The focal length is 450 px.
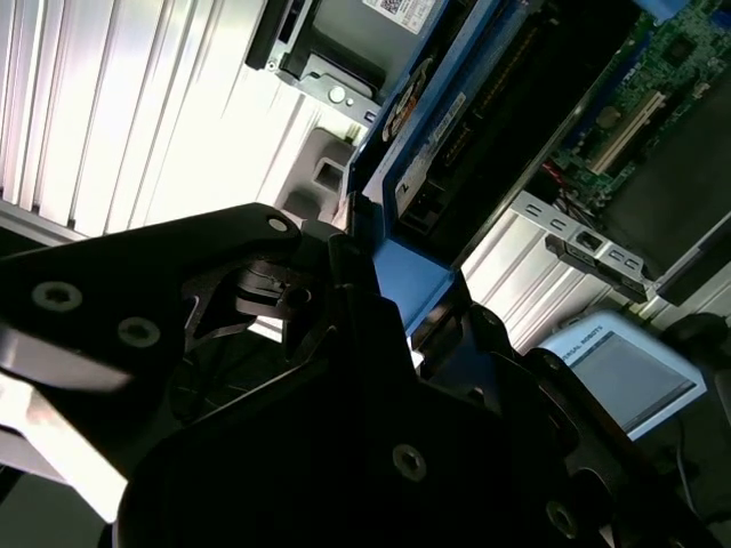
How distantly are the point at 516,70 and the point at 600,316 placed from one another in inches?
19.18

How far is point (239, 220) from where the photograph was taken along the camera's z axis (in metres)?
0.106

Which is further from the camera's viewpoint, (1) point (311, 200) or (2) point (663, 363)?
(2) point (663, 363)

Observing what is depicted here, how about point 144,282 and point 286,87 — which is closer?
point 144,282

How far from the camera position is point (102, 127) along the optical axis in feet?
1.511

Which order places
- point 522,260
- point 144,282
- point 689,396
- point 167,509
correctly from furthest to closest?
point 689,396 → point 522,260 → point 144,282 → point 167,509

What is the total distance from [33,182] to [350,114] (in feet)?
1.358

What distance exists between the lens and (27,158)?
0.479m

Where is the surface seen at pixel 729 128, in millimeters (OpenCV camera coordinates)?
(295, -116, 362)

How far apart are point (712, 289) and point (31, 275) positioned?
672mm

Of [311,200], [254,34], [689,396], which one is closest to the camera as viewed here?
[254,34]

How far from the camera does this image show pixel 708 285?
54.2 centimetres

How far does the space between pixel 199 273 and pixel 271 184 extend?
1.370ft

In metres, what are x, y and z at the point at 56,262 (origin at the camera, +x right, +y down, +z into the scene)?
(-0.050, -0.002, 0.072)

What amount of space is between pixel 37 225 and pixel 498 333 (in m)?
0.579

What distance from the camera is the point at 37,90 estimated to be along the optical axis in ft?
1.455

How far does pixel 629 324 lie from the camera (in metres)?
0.536

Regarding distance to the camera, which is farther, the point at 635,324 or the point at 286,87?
the point at 635,324

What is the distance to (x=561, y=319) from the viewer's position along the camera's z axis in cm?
57.3

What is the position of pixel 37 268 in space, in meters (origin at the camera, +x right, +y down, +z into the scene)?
(-0.051, 0.000, 0.069)

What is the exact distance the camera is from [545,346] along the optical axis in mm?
552

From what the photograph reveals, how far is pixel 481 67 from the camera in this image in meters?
0.125

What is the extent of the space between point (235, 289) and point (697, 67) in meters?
0.477
